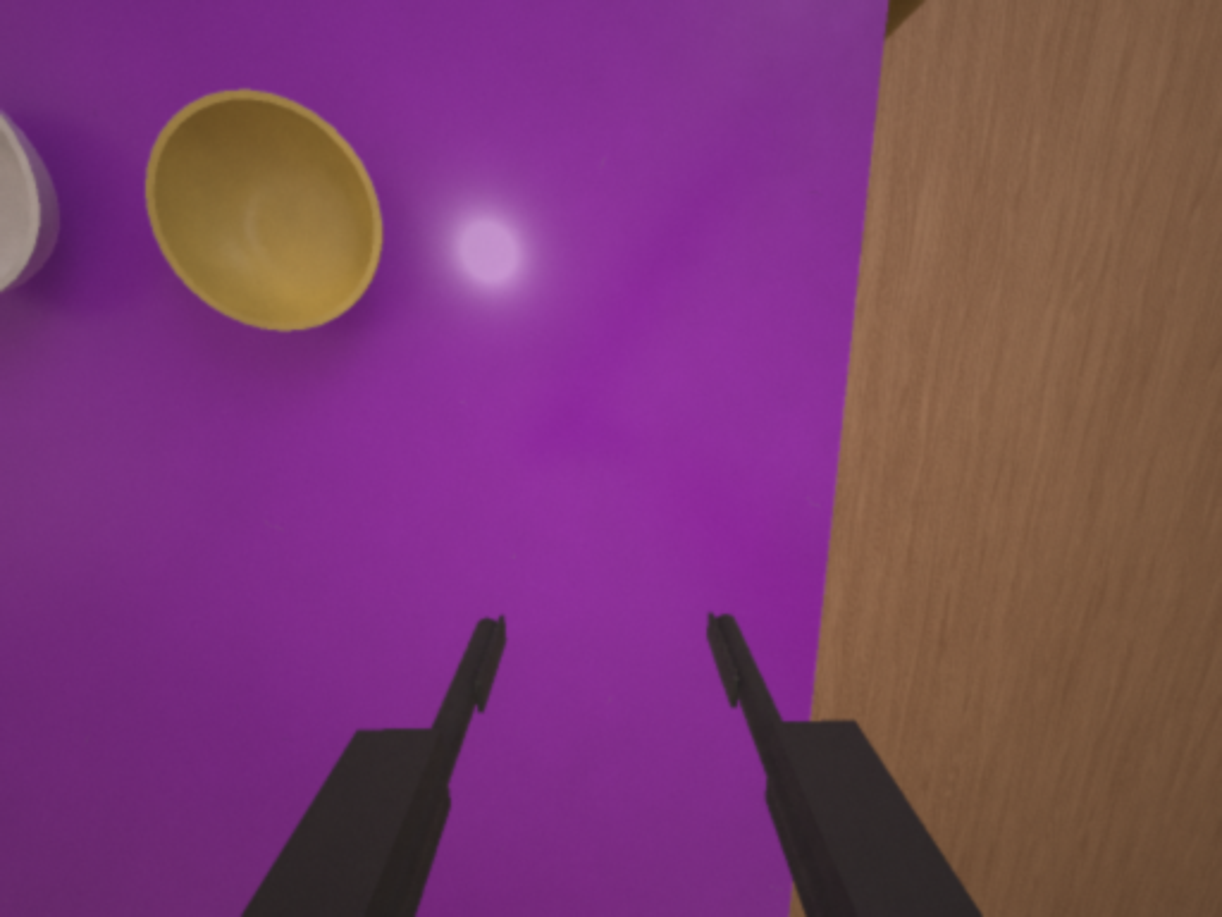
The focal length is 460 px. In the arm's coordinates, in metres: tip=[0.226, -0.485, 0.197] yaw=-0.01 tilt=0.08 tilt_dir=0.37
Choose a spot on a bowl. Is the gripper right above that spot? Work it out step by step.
Bowl: pixel (263, 211)
Where the gripper would land: (589, 505)
Offset right in the image ≈ -0.142 m
Offset up in the image ≈ 0.145 m
Image right, in the arm's axes = (cos(yaw), sin(yaw)) = (cos(-0.01), sin(-0.01)) = (1.000, -0.010)
Image up, in the arm's axes = (-sin(yaw), cos(yaw)) = (0.010, 1.000)
Move = offset right * image right + offset up * image up = -0.142 * (1.000, -0.010) + 0.145 * (0.010, 1.000) = (-0.141, 0.146) m
New position = tip + move = (0.226, -0.485) + (-0.141, 0.146) = (0.085, -0.339) m
Length of the move = sqrt((-0.141)^2 + 0.146^2) = 0.203 m
Lined up (within 0.02 m)? 0.203 >= 0.02, so no
